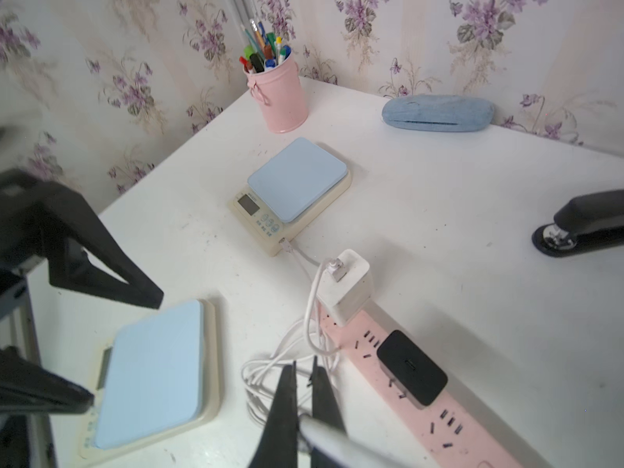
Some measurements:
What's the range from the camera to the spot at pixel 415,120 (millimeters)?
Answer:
The spot at pixel 415,120 sits about 425 mm away.
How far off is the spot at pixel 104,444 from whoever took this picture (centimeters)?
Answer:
Maybe 26.8 cm.
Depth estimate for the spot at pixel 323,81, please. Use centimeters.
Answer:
Close to 59.8 cm.
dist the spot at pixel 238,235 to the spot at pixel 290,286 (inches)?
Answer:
Approximately 5.1 in.
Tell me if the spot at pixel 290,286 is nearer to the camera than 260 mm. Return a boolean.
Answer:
false
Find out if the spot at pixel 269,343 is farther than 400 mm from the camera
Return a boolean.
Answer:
false
